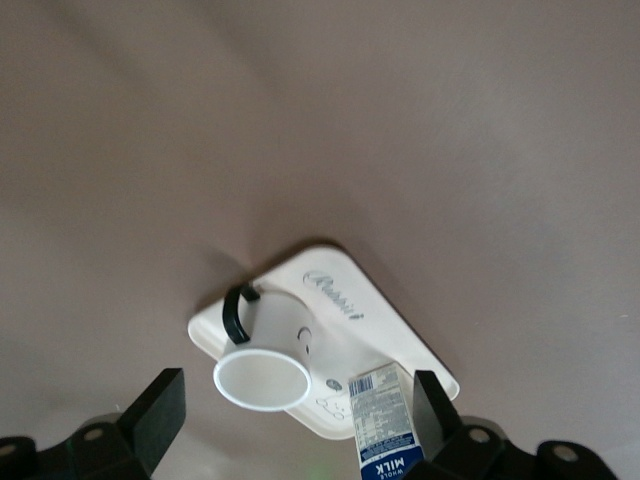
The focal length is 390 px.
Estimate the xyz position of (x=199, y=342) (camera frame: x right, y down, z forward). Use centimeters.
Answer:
(-14.7, 11.6, 45.8)

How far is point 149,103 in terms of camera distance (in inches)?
12.25

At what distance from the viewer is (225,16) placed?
275 mm

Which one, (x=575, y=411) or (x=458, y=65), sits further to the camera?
(x=575, y=411)

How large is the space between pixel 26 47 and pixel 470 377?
0.56 meters

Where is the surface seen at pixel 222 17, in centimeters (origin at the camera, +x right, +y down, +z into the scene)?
(-7.2, -16.3, 27.5)

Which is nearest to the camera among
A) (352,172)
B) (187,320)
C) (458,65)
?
(458,65)

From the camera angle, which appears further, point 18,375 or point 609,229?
point 18,375

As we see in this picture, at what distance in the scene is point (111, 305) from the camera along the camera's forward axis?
44.1cm

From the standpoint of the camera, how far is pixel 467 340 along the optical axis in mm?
461

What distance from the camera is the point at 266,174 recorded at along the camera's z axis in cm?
34.5

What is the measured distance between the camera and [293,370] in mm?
397

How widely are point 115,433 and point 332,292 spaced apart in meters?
0.32

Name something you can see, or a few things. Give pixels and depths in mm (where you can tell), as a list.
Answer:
- tray (375, 315): 436 mm
- cup (262, 360)
- milk (385, 425): 423 mm

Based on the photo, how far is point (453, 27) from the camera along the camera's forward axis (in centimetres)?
27.5

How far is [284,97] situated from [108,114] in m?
0.15

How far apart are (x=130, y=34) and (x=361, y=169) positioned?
0.20 meters

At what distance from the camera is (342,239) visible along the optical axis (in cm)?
38.2
